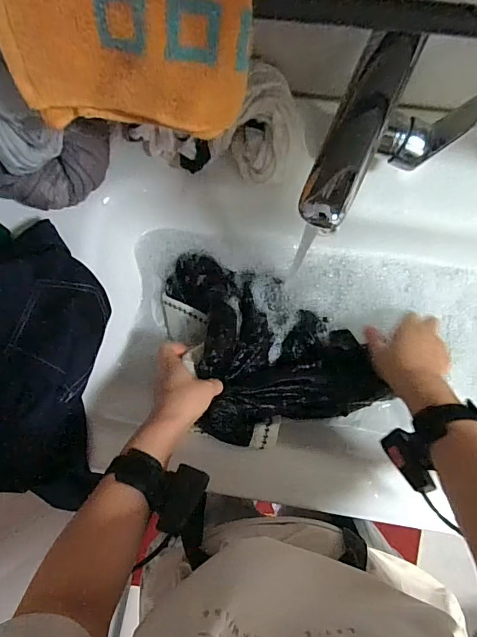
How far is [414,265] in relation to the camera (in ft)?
1.985

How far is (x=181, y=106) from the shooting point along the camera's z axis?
33.0 centimetres

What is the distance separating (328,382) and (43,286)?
0.369 metres

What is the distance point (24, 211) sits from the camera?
0.564 m

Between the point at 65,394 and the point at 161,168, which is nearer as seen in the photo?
the point at 65,394

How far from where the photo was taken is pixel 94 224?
55.6 centimetres

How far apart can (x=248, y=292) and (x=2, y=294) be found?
307 mm

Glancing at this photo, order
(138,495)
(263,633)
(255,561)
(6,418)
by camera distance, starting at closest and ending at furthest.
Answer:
(263,633) → (255,561) → (138,495) → (6,418)

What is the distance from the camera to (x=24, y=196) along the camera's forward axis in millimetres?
507

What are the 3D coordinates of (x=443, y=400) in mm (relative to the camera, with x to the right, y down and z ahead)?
(207, 91, 446)

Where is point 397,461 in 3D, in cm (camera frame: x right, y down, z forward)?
(16.7, 15.8, 44.7)

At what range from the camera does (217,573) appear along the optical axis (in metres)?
0.297

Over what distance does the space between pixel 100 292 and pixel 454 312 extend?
454 mm

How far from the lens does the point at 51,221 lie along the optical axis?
20.33 inches

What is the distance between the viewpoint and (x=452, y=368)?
0.583 meters

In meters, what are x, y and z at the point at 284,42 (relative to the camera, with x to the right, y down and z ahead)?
(0.043, -0.270, 0.520)

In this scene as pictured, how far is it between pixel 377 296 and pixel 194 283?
24.6cm

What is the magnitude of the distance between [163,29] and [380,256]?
0.393 m

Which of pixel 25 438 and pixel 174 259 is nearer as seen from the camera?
pixel 25 438

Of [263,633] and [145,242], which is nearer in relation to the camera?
[263,633]

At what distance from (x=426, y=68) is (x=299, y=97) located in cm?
12.6

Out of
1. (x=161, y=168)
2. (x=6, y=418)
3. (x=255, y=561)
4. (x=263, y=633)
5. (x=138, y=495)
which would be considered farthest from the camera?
(x=161, y=168)

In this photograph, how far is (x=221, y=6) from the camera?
0.979 feet
